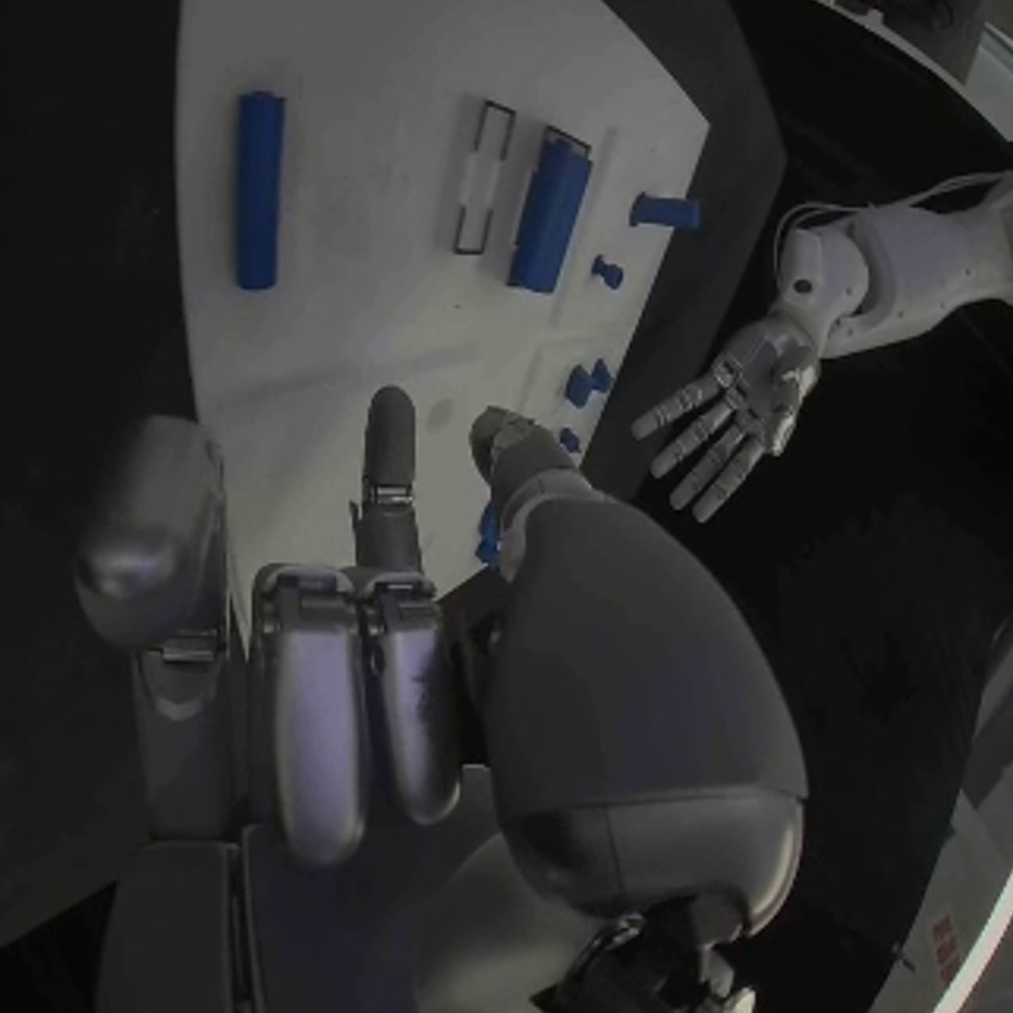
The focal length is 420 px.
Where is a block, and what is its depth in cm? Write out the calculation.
Position in the image: (548, 209)
Edge pixels: (529, 287), (571, 139)
Size in pixels = √((571 - 529)² + (287 - 139)²) = 154 px
Actual size ≈ 6.1 cm
Depth = focal length × actual size / size in pixels = 420 × 6.1 / 154 = 16.6 cm
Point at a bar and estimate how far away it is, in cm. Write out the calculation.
Position in the image: (256, 187)
Edge pixels: (255, 291), (261, 93)
Size in pixels = √((261 - 255)² + (291 - 93)²) = 198 px
Actual size ≈ 5.0 cm
Depth = focal length × actual size / size in pixels = 420 × 5.0 / 198 = 10.6 cm
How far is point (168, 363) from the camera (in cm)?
12.7
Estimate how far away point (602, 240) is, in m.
0.25
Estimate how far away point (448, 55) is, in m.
0.13
